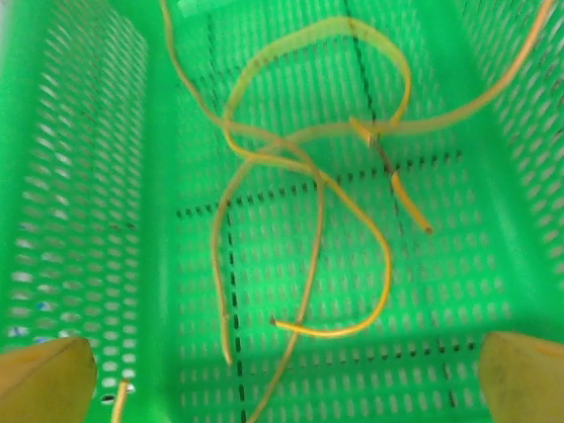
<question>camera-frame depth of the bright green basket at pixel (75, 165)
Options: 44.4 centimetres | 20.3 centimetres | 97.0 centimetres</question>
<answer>20.3 centimetres</answer>
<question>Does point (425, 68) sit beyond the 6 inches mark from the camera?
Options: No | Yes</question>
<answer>Yes</answer>
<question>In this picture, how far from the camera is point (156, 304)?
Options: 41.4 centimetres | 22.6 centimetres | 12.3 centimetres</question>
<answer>22.6 centimetres</answer>
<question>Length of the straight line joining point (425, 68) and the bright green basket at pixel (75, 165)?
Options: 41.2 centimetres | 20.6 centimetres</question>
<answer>20.6 centimetres</answer>
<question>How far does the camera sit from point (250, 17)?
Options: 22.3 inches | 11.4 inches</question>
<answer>11.4 inches</answer>
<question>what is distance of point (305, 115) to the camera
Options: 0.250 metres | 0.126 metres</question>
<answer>0.250 metres</answer>
